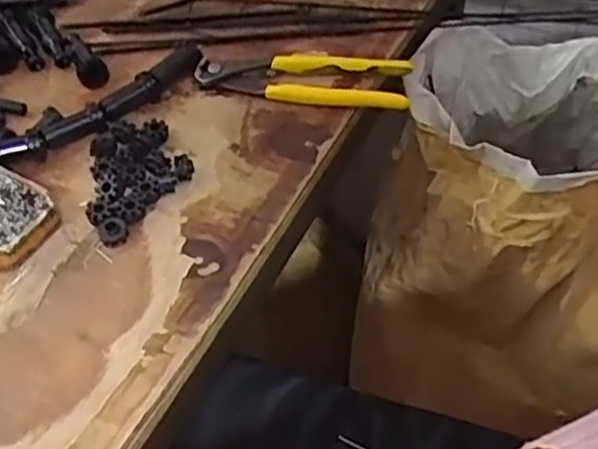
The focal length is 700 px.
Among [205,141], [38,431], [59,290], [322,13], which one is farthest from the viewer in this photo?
[322,13]

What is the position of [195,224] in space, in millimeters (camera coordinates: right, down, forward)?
(-69, 0, 466)

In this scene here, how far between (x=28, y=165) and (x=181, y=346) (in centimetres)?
19.2

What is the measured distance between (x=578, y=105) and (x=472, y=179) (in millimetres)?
159

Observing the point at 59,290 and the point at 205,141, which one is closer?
the point at 59,290

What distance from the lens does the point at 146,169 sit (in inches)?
19.09

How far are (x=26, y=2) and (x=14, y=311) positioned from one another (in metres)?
0.30

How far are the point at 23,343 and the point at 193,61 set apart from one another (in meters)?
0.25

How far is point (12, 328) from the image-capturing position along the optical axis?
0.43 metres

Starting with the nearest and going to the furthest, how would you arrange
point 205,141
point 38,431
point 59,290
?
point 38,431 < point 59,290 < point 205,141

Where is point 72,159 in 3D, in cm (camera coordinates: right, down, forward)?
(-16.5, -4.7, 50.8)

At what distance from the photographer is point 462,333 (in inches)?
27.07

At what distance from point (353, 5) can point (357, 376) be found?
1.339 ft

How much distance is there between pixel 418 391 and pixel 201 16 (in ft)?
1.45

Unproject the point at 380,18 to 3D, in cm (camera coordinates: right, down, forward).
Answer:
(6.7, -16.8, 57.7)

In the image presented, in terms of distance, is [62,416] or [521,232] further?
[521,232]

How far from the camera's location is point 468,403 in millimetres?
728

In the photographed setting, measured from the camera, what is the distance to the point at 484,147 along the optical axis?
1.775 ft

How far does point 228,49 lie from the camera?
22.38 inches

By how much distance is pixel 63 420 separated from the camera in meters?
0.39

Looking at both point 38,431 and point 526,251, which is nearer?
point 38,431

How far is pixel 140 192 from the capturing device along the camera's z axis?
0.48 meters

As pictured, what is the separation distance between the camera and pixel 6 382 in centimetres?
40.6
